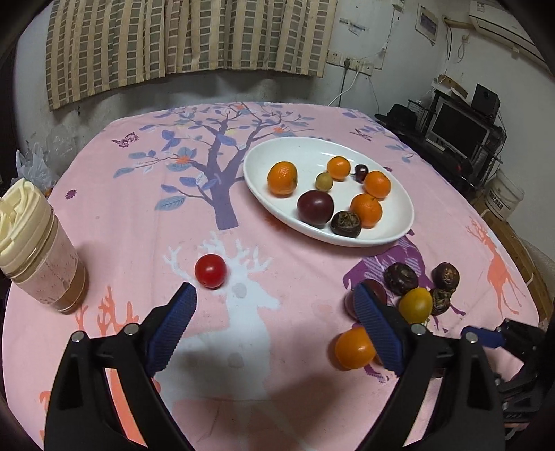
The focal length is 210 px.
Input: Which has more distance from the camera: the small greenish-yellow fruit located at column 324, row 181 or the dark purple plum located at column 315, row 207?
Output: small greenish-yellow fruit
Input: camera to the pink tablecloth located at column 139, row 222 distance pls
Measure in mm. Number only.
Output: 221
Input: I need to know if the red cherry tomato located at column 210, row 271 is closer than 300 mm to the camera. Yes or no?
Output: Yes.
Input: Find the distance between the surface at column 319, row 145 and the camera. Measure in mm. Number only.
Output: 375
